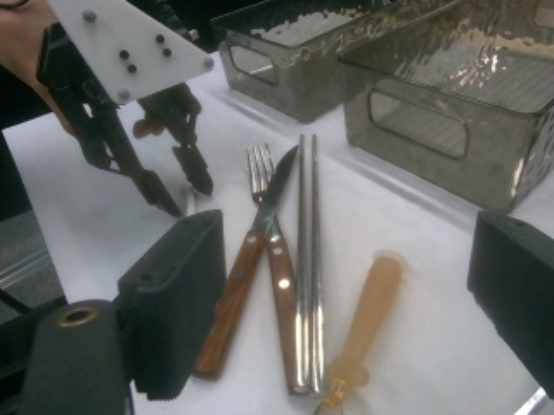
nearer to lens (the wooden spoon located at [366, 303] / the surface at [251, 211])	wooden spoon located at [366, 303]
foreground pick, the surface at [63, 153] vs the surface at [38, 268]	surface at [63, 153]
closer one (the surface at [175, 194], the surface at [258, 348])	surface at [258, 348]
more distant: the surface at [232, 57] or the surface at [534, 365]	surface at [232, 57]
